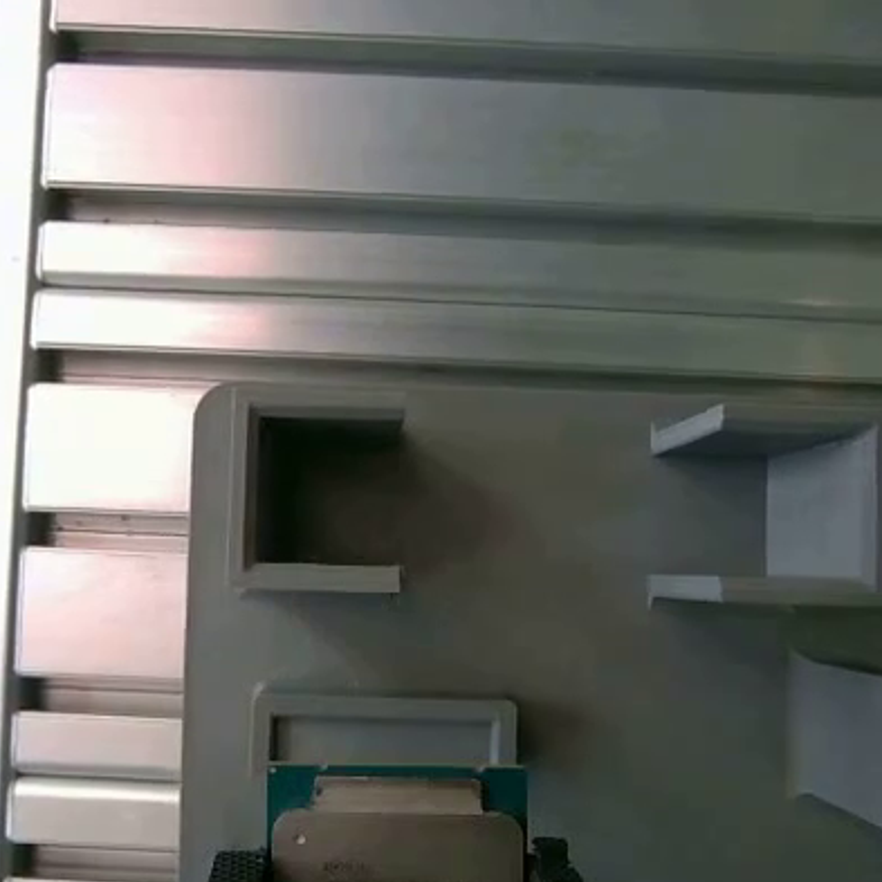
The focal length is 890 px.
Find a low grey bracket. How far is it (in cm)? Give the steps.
Position in the image: (827, 458)
Endpoints: (769, 604), (772, 409)
Apparent span = sqrt((772 - 769)^2 + (604 - 409)^2) = 195 px
Actual span ≈ 3.8 cm
Depth = focal length * actual span / apparent span = 890 * 3.8 / 195 = 17.3 cm
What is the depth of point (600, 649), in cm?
20.7
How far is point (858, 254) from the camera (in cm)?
21.7
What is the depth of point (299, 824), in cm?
14.8
